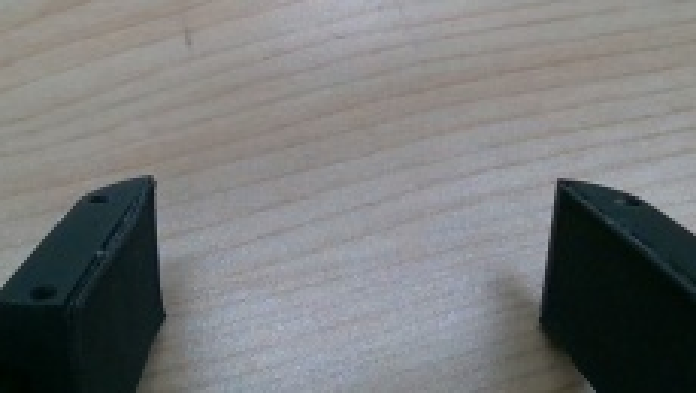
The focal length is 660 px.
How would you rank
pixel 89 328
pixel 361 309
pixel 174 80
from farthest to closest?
pixel 174 80
pixel 361 309
pixel 89 328

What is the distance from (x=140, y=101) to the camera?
125 mm

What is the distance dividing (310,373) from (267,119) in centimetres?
4.9

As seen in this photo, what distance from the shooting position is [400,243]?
11.4 cm

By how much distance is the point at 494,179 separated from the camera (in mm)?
122

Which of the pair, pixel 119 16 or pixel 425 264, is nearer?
pixel 425 264

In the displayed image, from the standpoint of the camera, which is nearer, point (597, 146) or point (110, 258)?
point (110, 258)

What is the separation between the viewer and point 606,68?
0.448 feet

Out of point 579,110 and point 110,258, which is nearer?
point 110,258

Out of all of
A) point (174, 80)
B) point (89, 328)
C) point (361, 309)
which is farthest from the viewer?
point (174, 80)

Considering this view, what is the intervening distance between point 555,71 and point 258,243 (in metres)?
0.070

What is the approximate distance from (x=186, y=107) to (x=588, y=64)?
8.1cm

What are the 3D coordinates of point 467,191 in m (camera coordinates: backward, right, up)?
(-0.120, 0.021, 0.001)

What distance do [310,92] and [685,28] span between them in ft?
0.266

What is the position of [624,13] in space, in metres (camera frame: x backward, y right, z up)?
(-0.144, 0.059, 0.039)

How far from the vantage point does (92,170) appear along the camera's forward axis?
0.117 meters

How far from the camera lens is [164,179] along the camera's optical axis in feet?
0.384

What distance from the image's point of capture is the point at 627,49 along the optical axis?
13.9cm

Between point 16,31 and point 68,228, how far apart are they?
0.250 feet

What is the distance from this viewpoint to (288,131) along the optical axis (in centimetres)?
12.4

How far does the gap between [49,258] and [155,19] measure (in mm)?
80

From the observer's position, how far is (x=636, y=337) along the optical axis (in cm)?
7.6

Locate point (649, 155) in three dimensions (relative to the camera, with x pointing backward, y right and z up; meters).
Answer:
(-0.126, 0.056, 0.008)
